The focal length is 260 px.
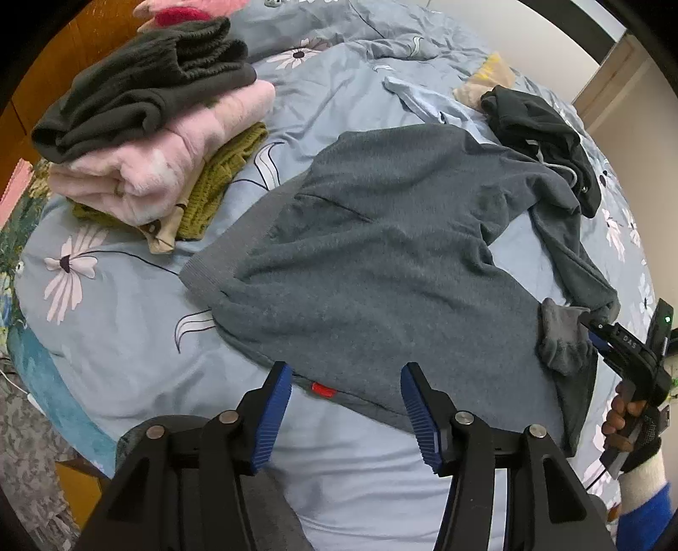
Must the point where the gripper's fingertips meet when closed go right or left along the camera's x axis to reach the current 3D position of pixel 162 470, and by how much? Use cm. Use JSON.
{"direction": "left", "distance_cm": 4.8}

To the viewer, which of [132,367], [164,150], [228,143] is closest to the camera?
[164,150]

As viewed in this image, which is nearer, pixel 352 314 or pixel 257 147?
pixel 352 314

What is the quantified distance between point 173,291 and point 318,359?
0.172 metres

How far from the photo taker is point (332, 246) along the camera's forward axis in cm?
24.3

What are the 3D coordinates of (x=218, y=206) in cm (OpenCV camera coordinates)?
(-15.2, -10.7, 27.9)

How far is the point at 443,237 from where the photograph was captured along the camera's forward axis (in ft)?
0.905

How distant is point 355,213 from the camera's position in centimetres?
26.2

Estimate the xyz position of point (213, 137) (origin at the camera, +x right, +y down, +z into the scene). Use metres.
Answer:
(-0.127, -0.154, 0.197)

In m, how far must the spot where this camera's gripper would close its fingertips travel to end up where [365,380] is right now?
0.097

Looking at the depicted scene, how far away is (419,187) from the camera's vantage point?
297 millimetres

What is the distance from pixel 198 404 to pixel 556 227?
1.772ft

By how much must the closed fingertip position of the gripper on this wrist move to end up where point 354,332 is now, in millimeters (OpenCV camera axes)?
(11, -1, 98)

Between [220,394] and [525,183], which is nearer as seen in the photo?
[220,394]

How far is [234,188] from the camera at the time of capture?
27.3 centimetres

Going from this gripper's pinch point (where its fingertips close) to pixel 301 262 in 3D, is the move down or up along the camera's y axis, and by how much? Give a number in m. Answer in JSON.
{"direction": "up", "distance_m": 0.063}

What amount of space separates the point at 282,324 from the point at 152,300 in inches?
6.19

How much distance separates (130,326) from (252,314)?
158 millimetres

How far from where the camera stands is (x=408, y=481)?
0.646 ft

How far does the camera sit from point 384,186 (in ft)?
0.887

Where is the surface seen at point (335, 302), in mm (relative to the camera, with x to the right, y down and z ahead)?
(-7, 8, 235)

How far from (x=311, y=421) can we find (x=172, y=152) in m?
0.268

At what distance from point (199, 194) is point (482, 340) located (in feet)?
1.169

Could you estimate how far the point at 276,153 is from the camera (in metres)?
0.297

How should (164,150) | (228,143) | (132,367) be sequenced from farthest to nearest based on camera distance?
(228,143) → (132,367) → (164,150)

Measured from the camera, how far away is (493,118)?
34.4cm

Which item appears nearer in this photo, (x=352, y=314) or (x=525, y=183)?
(x=352, y=314)
